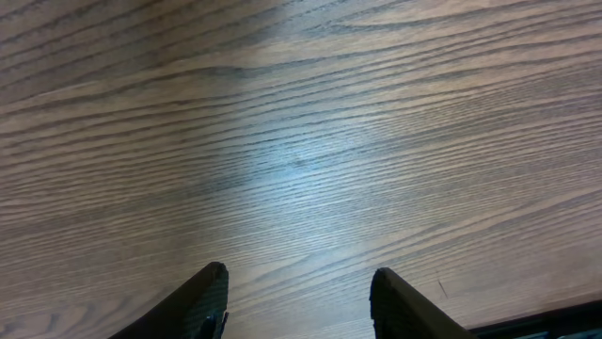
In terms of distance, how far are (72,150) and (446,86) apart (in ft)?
0.695

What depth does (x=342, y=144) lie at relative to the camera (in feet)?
0.614

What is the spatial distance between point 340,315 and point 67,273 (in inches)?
9.36

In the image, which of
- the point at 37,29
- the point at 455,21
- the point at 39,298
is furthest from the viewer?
the point at 39,298

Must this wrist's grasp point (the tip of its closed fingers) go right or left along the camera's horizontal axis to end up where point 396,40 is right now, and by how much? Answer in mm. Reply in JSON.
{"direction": "right", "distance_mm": 49}

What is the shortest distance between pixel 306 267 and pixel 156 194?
131 mm

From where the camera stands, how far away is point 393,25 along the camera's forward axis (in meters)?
0.150

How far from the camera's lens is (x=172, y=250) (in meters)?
0.223

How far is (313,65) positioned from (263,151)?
0.189ft

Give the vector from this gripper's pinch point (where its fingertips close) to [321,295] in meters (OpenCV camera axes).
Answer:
(0.018, 0.081, 0.185)

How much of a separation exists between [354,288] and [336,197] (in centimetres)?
11.7

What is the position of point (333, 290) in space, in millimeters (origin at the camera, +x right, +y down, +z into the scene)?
(28, 110, 279)

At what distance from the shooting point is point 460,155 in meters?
0.204

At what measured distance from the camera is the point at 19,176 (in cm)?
17.2

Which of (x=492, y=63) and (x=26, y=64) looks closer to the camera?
(x=26, y=64)

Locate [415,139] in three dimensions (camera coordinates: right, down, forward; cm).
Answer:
(7.1, -1.9, 19.2)

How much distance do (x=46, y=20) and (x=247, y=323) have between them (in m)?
0.273

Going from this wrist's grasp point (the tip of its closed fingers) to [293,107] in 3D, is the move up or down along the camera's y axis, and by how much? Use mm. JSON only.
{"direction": "up", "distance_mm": 68}

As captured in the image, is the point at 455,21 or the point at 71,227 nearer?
the point at 455,21

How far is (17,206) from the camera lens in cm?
18.3

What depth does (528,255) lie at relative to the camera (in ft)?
0.939

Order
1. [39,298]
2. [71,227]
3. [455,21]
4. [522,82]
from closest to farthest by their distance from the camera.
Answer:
1. [455,21]
2. [522,82]
3. [71,227]
4. [39,298]

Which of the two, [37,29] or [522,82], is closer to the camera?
[37,29]

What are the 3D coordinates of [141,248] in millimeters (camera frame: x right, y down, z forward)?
(-115, 55, 217)

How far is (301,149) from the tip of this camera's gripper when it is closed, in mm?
101

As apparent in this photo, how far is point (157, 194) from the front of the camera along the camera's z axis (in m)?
0.192

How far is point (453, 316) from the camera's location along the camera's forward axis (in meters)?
0.341
